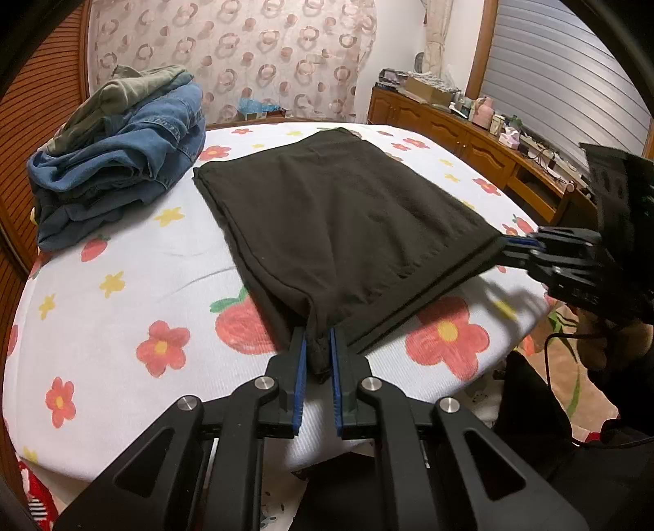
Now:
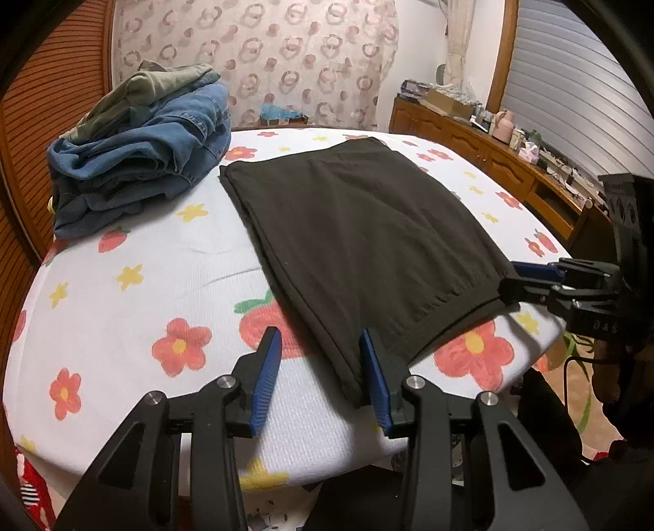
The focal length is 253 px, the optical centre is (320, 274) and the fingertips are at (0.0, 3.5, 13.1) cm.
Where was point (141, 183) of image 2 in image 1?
[118, 190]
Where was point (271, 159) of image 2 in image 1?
[244, 156]
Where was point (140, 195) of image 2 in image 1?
[118, 203]
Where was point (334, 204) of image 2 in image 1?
[303, 200]
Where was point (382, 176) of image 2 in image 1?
[355, 168]
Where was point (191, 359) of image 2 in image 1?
[172, 359]
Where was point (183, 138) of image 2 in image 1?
[156, 144]
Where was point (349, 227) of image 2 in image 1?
[323, 221]
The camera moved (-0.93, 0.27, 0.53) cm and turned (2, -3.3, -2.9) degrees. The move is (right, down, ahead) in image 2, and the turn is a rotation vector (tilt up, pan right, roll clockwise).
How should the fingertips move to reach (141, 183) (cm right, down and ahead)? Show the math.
In image 1: (118, 190)
Lens distortion: too large to triangulate
Estimated depth: about 17.7 cm
Right of the camera: about -16.3 cm
Down from the camera: about -8.3 cm
From the fingertips = (right, down, depth) - fingertips = (-16.3, -8.3, 17.7) - (0.0, 3.5, 13.1) = (-16.3, -11.8, 4.6) cm
Would closing now pinch that exact spot? no
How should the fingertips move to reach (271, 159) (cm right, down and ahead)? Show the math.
In image 1: (244, 156)
Lens distortion: too large to triangulate
Estimated depth: about 26.8 cm
Right of the camera: about -5.7 cm
Down from the camera: about -13.4 cm
From the fingertips = (right, down, depth) - fingertips = (-5.7, -13.4, 26.8) - (0.0, 3.5, 13.1) = (-5.7, -16.9, 13.7) cm
Would closing now pinch that exact spot? no
